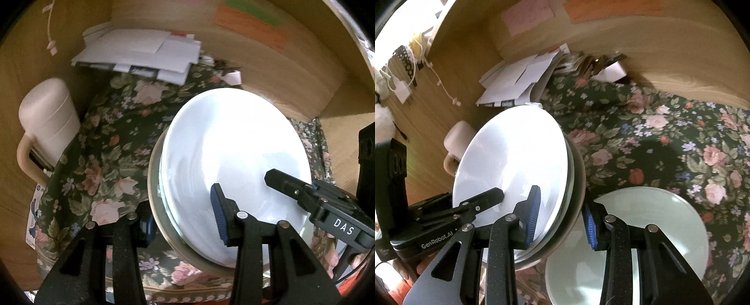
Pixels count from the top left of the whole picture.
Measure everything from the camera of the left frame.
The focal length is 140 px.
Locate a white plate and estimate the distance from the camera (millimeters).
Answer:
[234,155], 140 millimeters

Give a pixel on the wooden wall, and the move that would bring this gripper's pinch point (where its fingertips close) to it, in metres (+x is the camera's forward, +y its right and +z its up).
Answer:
(281,70), offset (0.179, 0.281, 0.273)

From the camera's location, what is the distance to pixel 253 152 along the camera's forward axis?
145 mm

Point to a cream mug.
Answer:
(49, 122)

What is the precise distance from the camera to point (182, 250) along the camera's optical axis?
2.89 inches

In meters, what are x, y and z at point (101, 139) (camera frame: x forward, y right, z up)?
(0.225, -0.154, 0.020)

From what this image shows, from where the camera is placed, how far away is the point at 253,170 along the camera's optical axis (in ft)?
0.464

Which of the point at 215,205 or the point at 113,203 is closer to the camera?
the point at 215,205

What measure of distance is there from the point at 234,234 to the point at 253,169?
9.4 centimetres

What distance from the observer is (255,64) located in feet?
1.037

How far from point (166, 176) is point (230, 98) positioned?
8.9cm

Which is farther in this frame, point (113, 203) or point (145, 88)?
point (145, 88)

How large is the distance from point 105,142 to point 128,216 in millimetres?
202

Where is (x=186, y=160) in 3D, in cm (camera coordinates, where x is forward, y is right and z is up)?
(11.0, -0.1, -0.7)

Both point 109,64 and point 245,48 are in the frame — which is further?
point 245,48

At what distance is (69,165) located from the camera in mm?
146

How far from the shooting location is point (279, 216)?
0.385 ft

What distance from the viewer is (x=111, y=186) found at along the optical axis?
18.5 centimetres

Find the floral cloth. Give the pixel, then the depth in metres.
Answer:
[110,145], 0.227 metres

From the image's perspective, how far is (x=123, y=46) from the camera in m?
0.179

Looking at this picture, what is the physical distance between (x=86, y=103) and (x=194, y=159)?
0.262 metres
